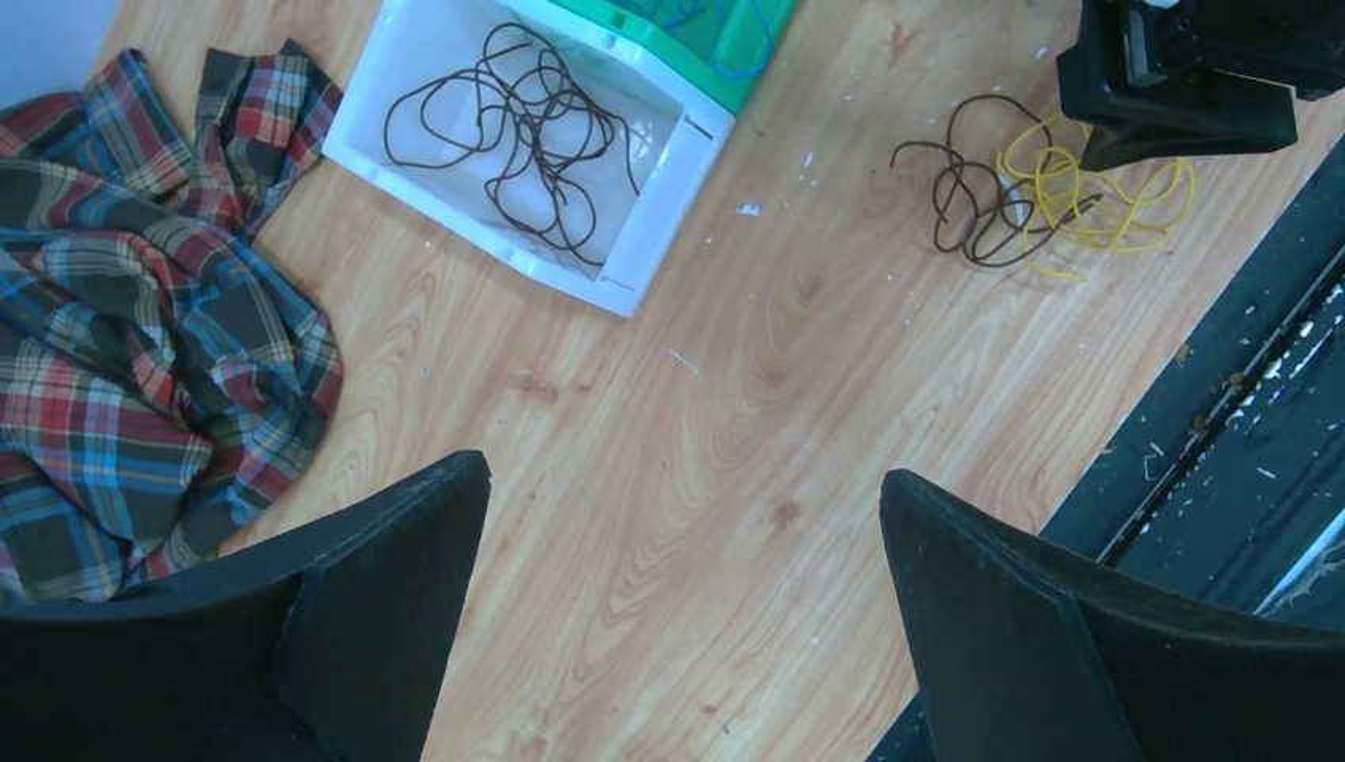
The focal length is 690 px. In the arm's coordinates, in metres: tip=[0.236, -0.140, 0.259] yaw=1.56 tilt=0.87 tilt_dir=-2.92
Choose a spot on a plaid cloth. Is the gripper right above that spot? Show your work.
Plaid cloth: pixel (170, 361)
Going straight down, the gripper lands at: (801, 410)
Offset right in the picture ≈ -0.404 m
Offset up in the picture ≈ 0.021 m
Picture right, in the arm's axes = (cos(yaw), sin(yaw)) = (cos(1.56), sin(1.56)) = (0.011, 1.000)
Picture up, in the arm's axes = (-sin(yaw), cos(yaw)) = (-1.000, 0.011)
Move = offset right × picture right + offset up × picture up = -0.404 × (0.011, 1.000) + 0.021 × (-1.000, 0.011) = (-0.025, -0.404) m
New position = tip + move = (0.236, -0.140) + (-0.025, -0.404) = (0.211, -0.544) m
Distance to move = √((-0.025)² + (-0.404)²) = 0.405 m
Lined up (within 0.02 m)? 0.405 ≥ 0.02, so no
